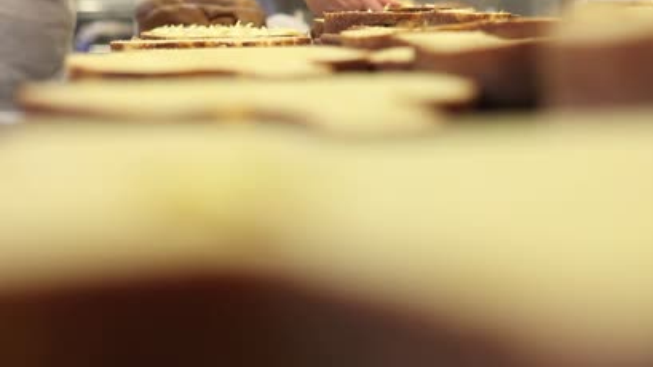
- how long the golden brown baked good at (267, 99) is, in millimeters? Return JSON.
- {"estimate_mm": 300}
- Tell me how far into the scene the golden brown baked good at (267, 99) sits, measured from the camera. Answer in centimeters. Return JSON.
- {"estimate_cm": 101.0}
